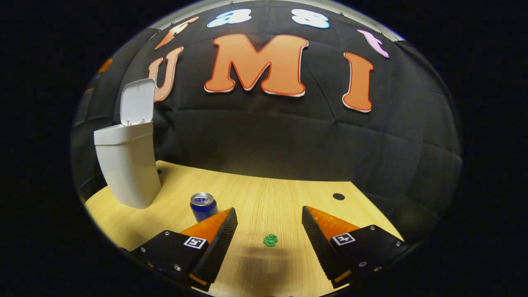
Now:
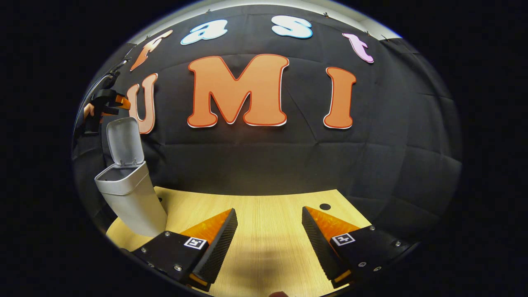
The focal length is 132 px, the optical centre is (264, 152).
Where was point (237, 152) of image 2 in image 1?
[250, 121]
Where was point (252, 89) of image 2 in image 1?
[272, 60]
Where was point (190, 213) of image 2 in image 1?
[188, 186]
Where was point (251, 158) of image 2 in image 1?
[265, 130]
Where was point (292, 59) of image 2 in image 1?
[311, 42]
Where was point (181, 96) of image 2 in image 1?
[202, 65]
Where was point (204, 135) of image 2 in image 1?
[219, 101]
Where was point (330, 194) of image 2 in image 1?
[343, 185]
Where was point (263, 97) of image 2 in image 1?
[283, 68]
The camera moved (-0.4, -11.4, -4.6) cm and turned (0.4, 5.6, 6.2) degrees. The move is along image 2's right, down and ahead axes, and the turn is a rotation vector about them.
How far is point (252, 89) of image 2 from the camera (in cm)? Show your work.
Match in image 1: (272, 60)
Lens distortion: too large to triangulate
Estimated depth ≈ 41.0 cm
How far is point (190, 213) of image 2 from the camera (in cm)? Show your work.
Match in image 1: (188, 186)
Lens distortion: too large to triangulate
Estimated depth ≈ 45.3 cm
